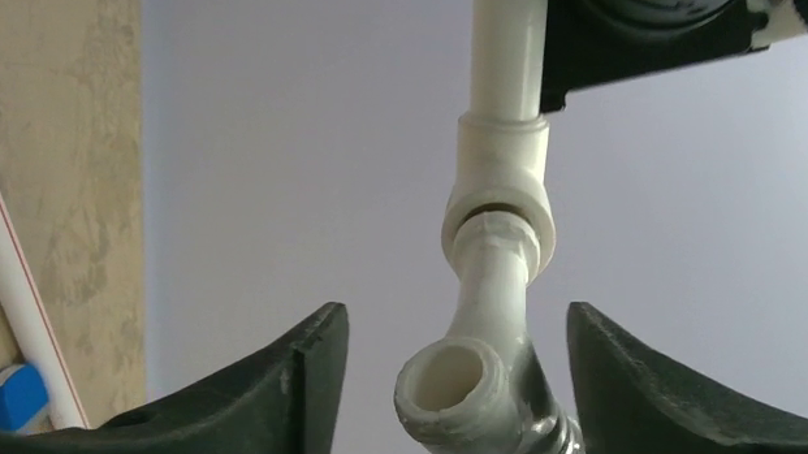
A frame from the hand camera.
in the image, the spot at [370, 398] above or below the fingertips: Below
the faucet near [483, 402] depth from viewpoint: 102 mm
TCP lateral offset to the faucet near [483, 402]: Right: 5 mm
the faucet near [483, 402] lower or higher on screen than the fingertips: Lower
